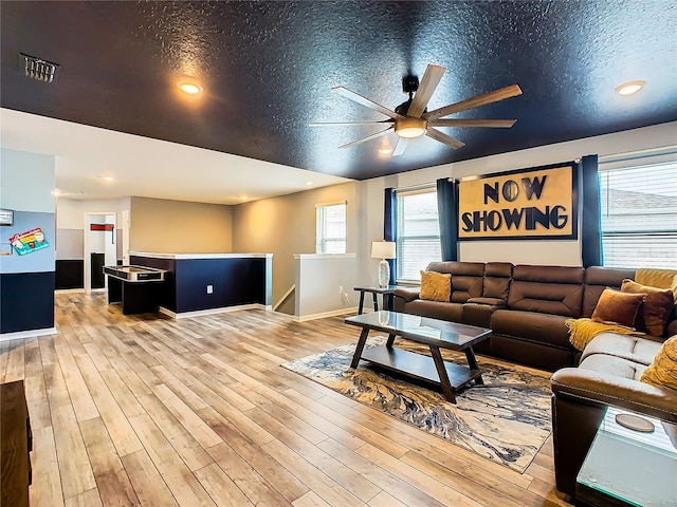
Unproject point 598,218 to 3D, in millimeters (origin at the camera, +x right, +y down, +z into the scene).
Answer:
(2891, -395, 3758)

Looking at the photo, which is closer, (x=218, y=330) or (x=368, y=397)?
(x=368, y=397)

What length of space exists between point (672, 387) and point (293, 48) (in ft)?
8.91

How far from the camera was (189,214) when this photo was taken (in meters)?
8.91

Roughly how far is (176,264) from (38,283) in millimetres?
1713

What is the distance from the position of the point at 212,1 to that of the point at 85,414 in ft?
9.18

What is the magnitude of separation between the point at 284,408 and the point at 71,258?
9038mm

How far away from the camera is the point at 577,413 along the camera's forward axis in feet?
5.22

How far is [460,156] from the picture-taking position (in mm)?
4703

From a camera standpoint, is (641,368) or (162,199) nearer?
(641,368)

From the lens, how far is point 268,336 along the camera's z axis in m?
4.52

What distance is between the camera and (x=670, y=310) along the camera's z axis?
2803mm

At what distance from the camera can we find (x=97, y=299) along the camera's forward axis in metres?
7.51

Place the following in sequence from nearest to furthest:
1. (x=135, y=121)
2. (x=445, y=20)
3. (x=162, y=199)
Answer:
(x=445, y=20) → (x=135, y=121) → (x=162, y=199)

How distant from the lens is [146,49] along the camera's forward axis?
2.13 meters

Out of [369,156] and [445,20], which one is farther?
[369,156]

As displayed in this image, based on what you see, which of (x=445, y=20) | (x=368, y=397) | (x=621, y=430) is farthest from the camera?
(x=368, y=397)

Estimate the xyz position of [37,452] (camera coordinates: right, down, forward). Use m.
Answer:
(-1.74, 1.15, 1.95)

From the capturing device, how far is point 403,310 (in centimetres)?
451

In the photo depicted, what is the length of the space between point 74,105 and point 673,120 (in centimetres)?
561

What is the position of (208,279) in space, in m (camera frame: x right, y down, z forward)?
(-2.29, 0.46, 5.95)

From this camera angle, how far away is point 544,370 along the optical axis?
3.30 meters

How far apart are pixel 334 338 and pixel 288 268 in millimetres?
3753
